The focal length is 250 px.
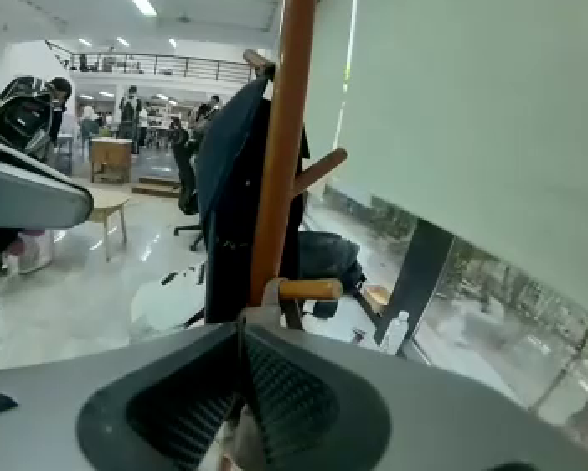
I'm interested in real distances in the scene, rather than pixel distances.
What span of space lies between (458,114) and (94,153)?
4775 millimetres

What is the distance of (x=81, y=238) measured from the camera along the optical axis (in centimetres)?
189.1

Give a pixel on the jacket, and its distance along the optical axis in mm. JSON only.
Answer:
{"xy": [238, 193], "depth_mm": 248}

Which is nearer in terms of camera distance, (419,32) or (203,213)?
(203,213)

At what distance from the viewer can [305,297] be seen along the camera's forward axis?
233mm

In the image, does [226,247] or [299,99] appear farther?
[226,247]

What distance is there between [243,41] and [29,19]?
3.832m

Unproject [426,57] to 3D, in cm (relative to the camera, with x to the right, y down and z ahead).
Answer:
(50.5, -60.5, 75.3)

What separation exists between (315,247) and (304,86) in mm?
1008

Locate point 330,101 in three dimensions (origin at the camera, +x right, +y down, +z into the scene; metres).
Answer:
(0.283, -0.907, 1.610)

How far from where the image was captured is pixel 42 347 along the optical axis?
86.8cm

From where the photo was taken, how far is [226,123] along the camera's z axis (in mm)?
236

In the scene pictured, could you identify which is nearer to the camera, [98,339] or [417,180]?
[417,180]

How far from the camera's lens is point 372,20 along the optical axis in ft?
3.469

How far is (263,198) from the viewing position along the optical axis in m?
0.248

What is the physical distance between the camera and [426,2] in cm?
68.8

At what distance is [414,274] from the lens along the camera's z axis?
0.926m

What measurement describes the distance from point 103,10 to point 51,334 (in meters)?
4.335
